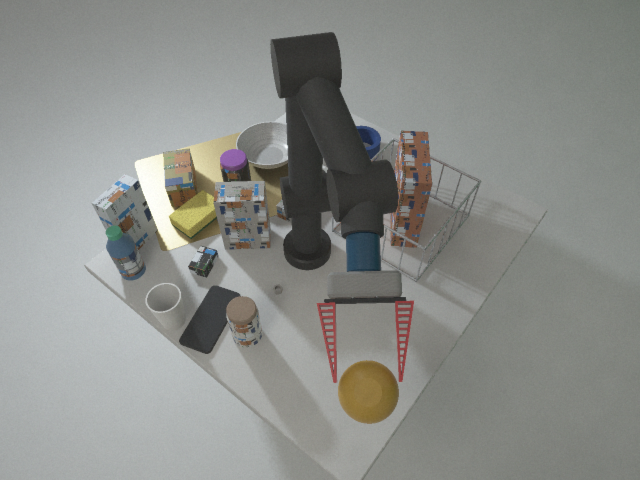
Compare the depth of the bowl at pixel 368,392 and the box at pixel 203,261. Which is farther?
the box
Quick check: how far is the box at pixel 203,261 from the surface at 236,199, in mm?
172 mm
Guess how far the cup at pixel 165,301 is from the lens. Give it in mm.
1037 mm
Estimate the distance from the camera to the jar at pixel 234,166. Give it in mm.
1191 mm
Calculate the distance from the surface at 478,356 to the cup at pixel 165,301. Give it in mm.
1152 mm
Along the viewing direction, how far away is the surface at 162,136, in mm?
2455 mm
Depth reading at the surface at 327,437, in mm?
908 mm
